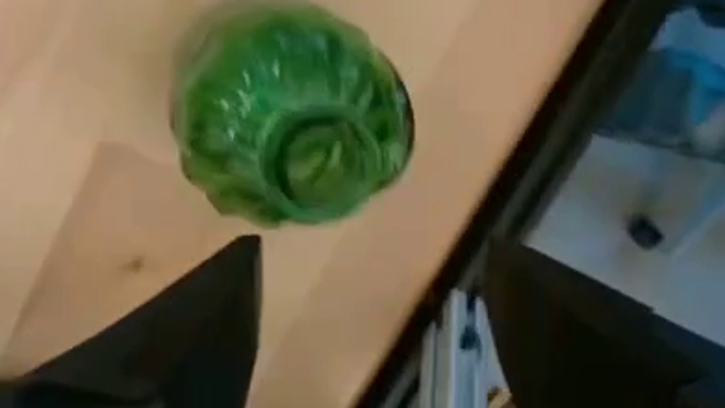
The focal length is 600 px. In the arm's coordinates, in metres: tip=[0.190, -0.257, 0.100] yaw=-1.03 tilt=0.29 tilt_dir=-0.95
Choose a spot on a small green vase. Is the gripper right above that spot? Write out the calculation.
Small green vase: pixel (293, 134)
Going straight down, the gripper lands at: (306, 177)
Offset right in the picture ~ -0.003 m
Offset up in the picture ~ 0.011 m
Picture right, in the arm's axes = (cos(yaw), sin(yaw)) = (cos(-1.03), sin(-1.03)) = (0.515, -0.857)
Picture up, in the arm's axes = (-sin(yaw), cos(yaw)) = (0.857, 0.515)
Move = offset right * picture right + offset up * picture up = -0.003 * (0.515, -0.857) + 0.011 * (0.857, 0.515) = (0.008, 0.008) m
Goal = tip + move = (0.190, -0.257) + (0.008, 0.008) = (0.198, -0.249) m
Length of the move = sqrt(0.008**2 + 0.008**2) = 0.011 m
Lined up (within 0.02 m)? 0.011 < 0.02, so yes
